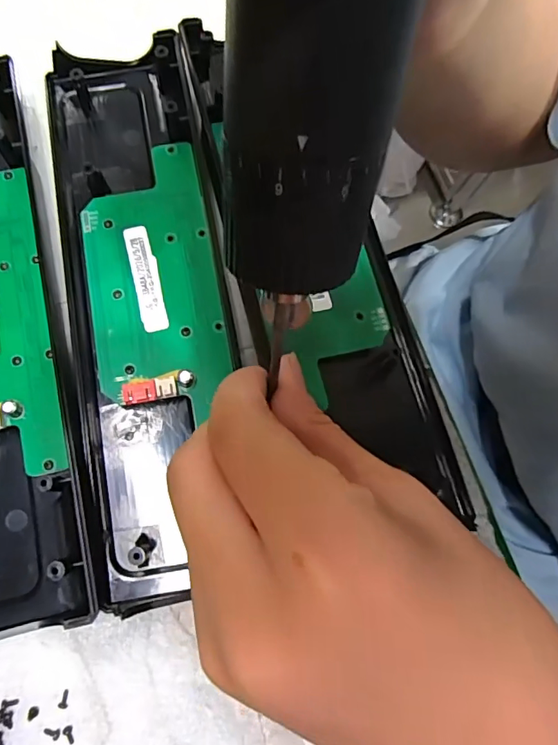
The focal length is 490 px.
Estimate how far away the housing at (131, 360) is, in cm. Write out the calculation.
Opposite edges: (120, 60), (178, 602)
True span ≈ 23.4 cm
Span in pixels = √((178 - 120)² + (602 - 60)²) = 545 px
Distance = focal length × true span / span in pixels = 490 × 23.4 / 545 = 21.0 cm
